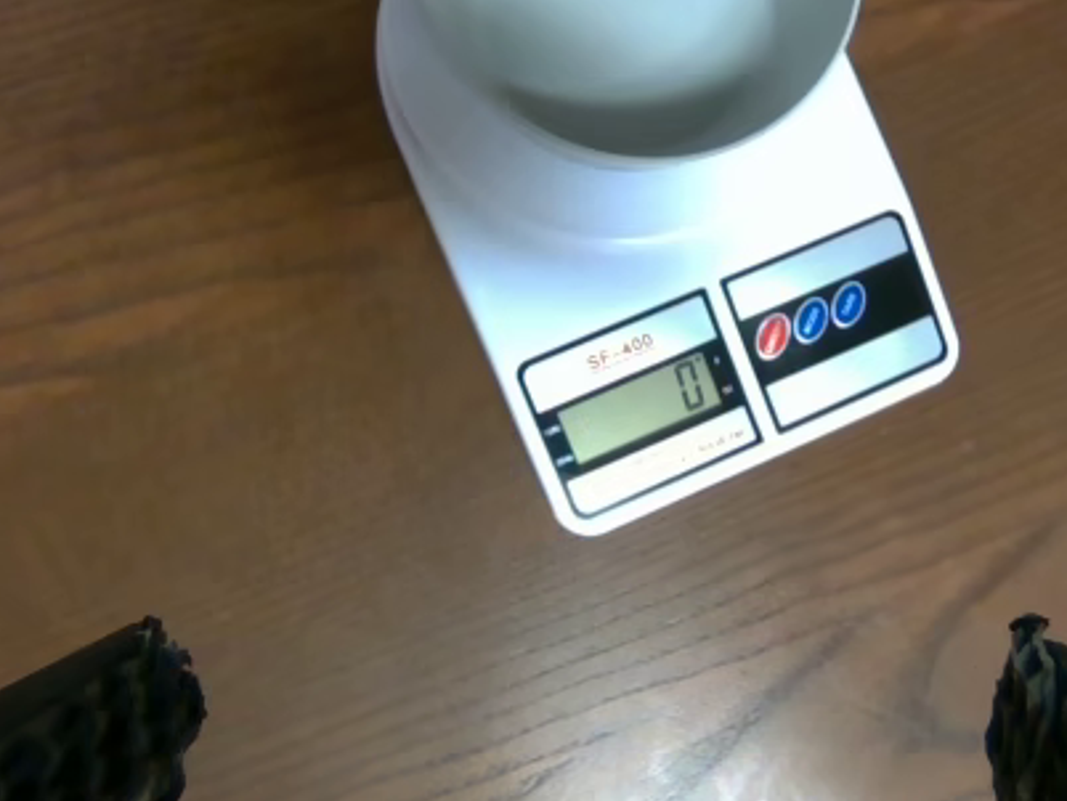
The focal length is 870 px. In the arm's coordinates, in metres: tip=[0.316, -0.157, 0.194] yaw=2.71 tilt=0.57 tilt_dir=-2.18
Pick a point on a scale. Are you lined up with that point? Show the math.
Scale: at (704, 293)
Spot straight below the gripper: (529, 539)
Gap right in the image ≈ 0.055 m
Gap up in the image ≈ 0.082 m
Image right, in the arm's axes = (cos(yaw), sin(yaw)) = (cos(2.71), sin(2.71)) = (-0.908, 0.418)
Image up, in the arm's axes = (-sin(yaw), cos(yaw)) = (-0.418, -0.908)
Move = gap right × image right + gap up × image up = 0.055 × (-0.908, 0.418) + 0.082 × (-0.418, -0.908) = (-0.084, -0.051) m
Target = tip + move = (0.316, -0.157) + (-0.084, -0.051) = (0.232, -0.208) m
Length of the move = √((-0.084)² + (-0.051)²) = 0.098 m
Lined up (within 0.02 m)? 0.098 ≥ 0.02, so no
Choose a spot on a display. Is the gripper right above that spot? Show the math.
Display: at (662, 396)
Spot straight below the gripper: (529, 539)
Gap right in the image ≈ 0.042 m
Gap up in the image ≈ 0.048 m
Image right, in the arm's axes = (cos(yaw), sin(yaw)) = (cos(2.71), sin(2.71)) = (-0.908, 0.418)
Image up, in the arm's axes = (-sin(yaw), cos(yaw)) = (-0.418, -0.908)
Move = gap right × image right + gap up × image up = 0.042 × (-0.908, 0.418) + 0.048 × (-0.418, -0.908) = (-0.058, -0.026) m
Target = tip + move = (0.316, -0.157) + (-0.058, -0.026) = (0.258, -0.183) m
Length of the move = √((-0.058)² + (-0.026)²) = 0.064 m
Lined up (within 0.02 m)? 0.064 ≥ 0.02, so no
